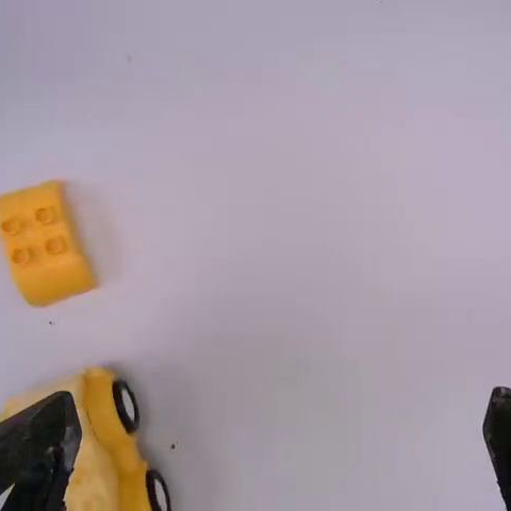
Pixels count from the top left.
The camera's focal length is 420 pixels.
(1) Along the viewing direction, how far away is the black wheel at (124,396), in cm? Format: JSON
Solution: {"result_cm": 19.7}
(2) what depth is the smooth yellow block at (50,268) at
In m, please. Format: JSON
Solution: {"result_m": 0.198}
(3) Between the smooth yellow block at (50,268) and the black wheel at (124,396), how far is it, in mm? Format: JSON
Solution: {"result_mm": 70}
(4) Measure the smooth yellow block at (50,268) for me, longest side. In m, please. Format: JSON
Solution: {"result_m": 0.056}
